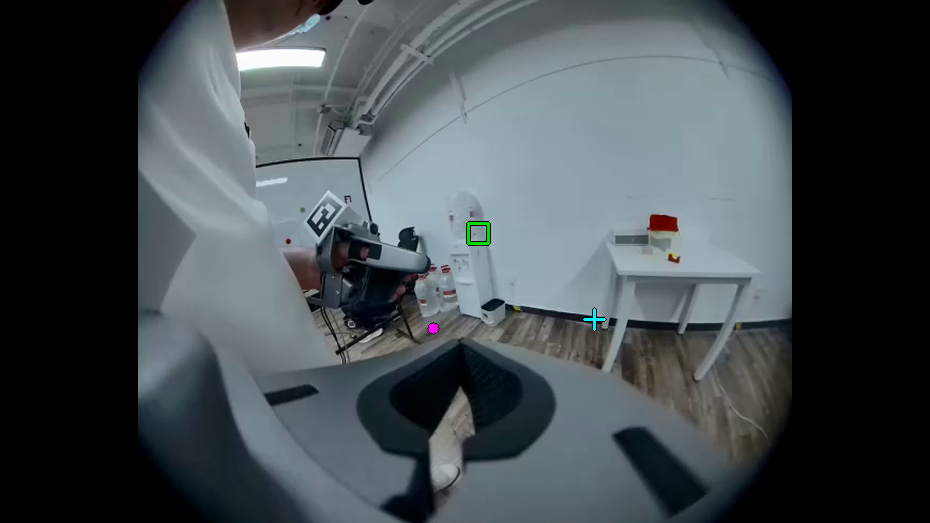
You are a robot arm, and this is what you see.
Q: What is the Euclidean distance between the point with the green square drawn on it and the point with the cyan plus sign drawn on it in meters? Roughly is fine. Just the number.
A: 1.3
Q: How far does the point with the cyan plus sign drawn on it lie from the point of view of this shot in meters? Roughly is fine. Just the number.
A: 1.1
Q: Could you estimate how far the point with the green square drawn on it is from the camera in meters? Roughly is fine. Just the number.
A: 1.6
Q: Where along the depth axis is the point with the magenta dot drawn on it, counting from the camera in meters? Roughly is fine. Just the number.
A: 1.6
